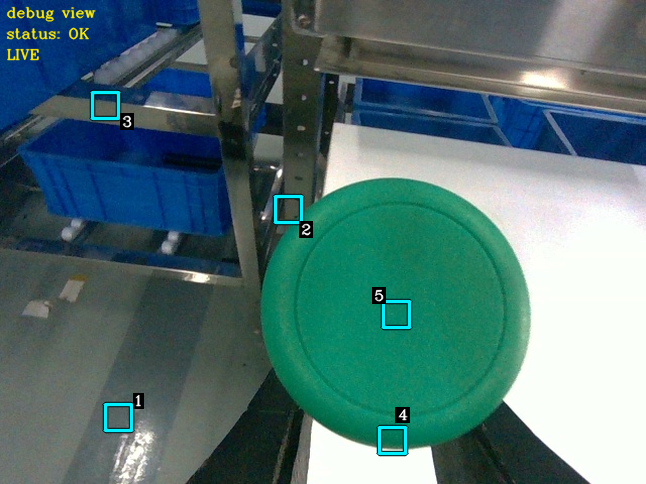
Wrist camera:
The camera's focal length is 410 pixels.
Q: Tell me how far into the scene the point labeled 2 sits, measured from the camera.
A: About 28.4 inches
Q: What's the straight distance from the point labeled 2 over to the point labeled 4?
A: About 26.5 inches
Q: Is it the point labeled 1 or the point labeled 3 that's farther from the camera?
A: The point labeled 1
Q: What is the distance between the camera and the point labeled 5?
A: About 2.5 inches
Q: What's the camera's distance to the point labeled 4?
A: About 2.4 inches
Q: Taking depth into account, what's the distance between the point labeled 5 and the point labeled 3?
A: About 23.5 inches
